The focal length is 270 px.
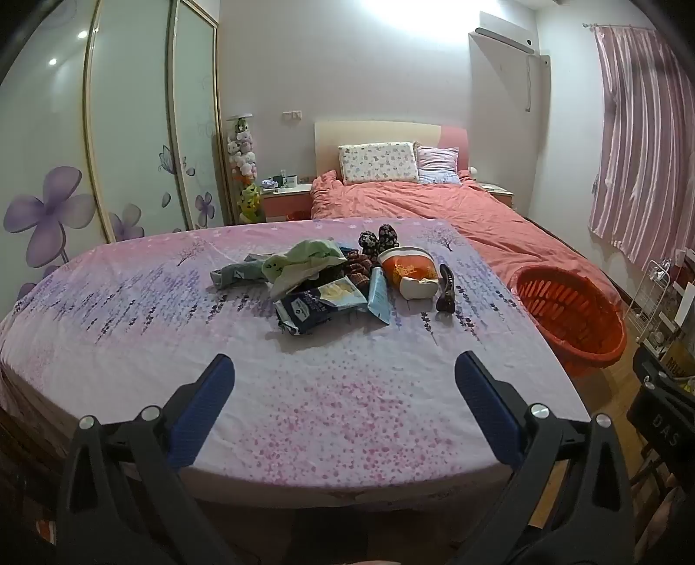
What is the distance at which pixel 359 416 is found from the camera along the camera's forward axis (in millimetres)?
218

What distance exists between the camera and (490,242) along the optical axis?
1126 mm

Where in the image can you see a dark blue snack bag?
[319, 304]

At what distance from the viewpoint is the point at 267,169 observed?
217.1 cm

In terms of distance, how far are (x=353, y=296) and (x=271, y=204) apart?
1951 millimetres

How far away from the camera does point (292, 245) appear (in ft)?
1.689

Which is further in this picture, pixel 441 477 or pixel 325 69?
pixel 325 69

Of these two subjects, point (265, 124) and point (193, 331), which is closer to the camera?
point (193, 331)

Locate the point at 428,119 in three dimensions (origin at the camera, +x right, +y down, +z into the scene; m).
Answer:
(0.760, -1.519, 2.039)

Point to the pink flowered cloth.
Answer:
(348, 413)

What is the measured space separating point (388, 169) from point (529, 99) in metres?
2.011

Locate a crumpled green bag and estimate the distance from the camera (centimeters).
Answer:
[304,257], 34.1 centimeters

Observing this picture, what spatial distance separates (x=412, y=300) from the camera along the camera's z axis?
0.359 m

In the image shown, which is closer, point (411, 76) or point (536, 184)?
point (411, 76)

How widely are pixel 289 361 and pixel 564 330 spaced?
58.5 cm

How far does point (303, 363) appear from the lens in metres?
0.271

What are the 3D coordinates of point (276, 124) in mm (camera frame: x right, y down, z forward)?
(-609, -1390, 1963)

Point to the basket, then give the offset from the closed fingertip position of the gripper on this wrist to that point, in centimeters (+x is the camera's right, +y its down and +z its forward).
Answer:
(560, 300), offset (47.6, 0.2, 31.9)

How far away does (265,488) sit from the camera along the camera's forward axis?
16.0 cm

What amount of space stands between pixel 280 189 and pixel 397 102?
1306 millimetres

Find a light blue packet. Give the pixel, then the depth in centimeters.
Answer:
(378, 296), 33.7 centimeters

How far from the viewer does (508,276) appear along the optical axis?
0.849 meters
